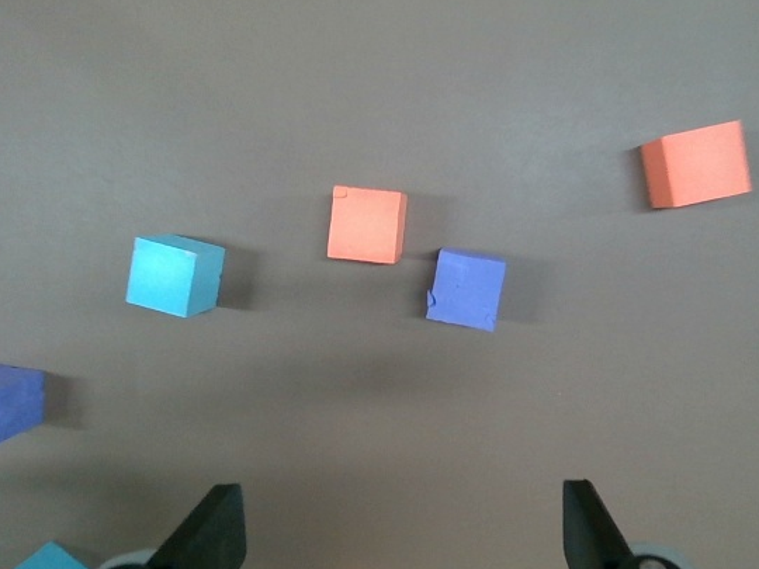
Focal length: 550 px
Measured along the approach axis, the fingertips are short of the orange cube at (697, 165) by 29.3 cm.
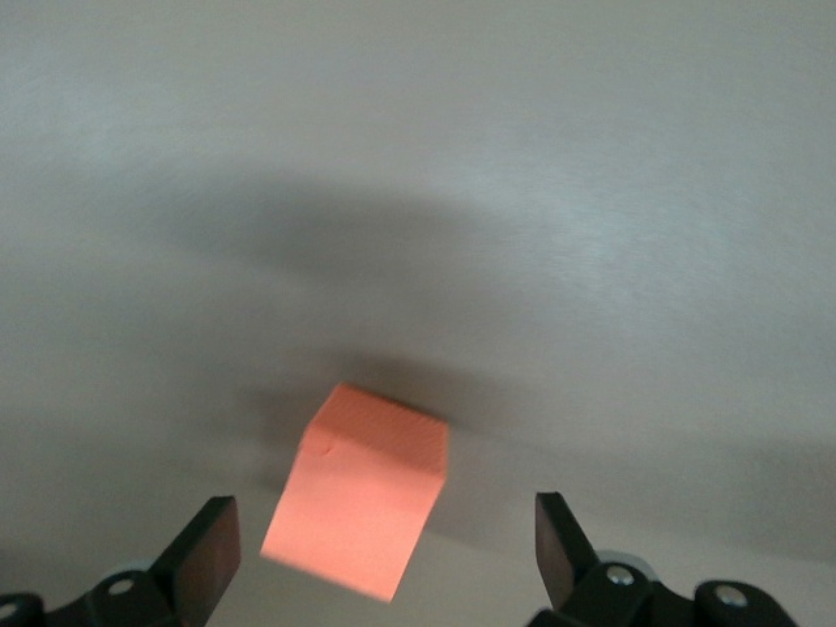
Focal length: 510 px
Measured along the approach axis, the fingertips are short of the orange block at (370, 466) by 3.6 cm.
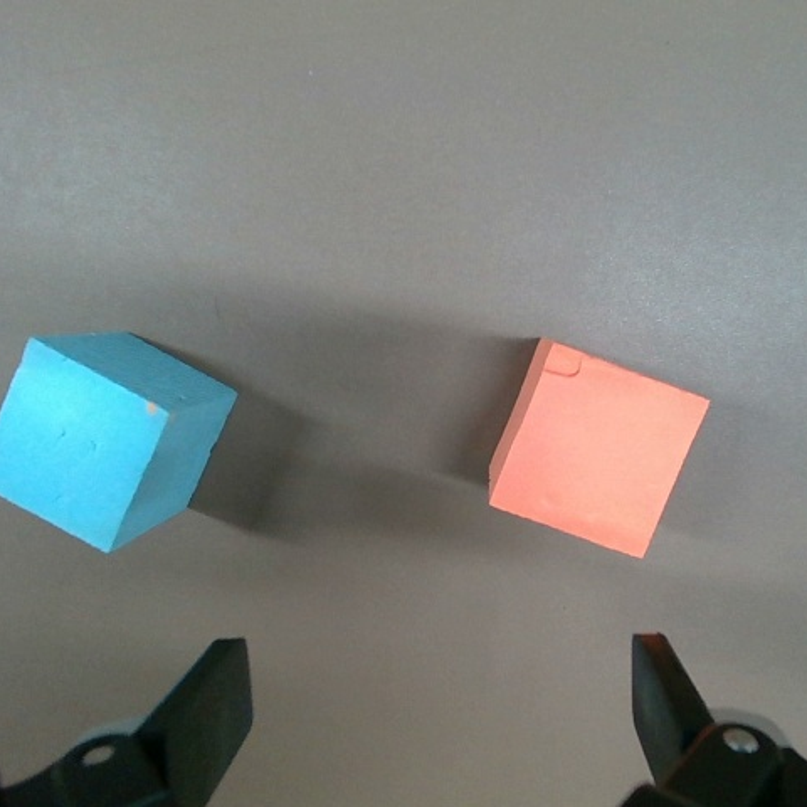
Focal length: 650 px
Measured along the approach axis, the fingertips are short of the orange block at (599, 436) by 6.7 cm.
